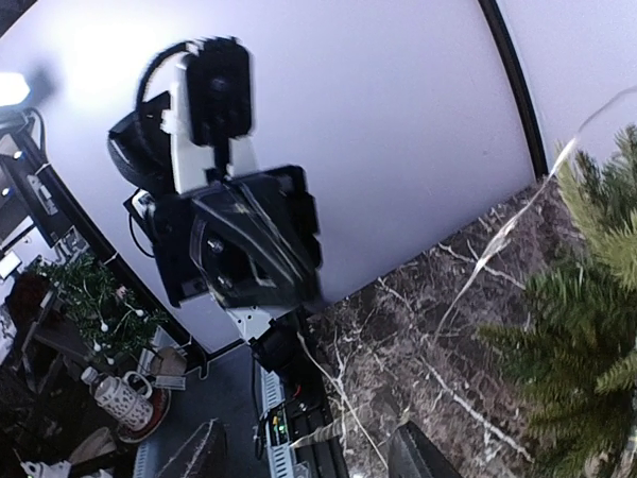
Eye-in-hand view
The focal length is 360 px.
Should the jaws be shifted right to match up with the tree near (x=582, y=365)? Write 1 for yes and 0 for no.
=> 1
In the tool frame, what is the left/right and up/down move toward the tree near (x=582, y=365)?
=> 0.177 metres to the right; 0.055 metres down
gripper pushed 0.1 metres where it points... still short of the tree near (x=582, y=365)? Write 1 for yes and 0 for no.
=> 0
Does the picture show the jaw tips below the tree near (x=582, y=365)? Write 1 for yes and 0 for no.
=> 1
